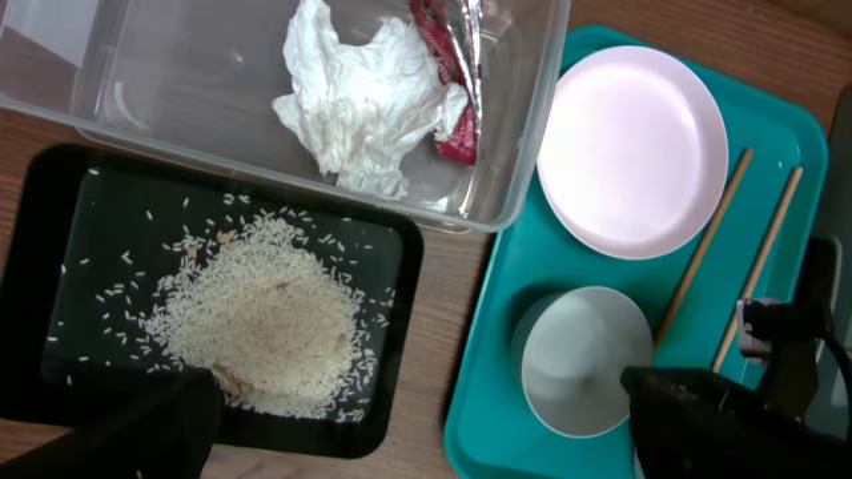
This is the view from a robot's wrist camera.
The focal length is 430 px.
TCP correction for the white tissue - left by 43 millimeters, up by 24 millimeters
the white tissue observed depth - 328 millimeters
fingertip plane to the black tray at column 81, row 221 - 222 millimeters
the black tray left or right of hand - left
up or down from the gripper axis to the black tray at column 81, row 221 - down
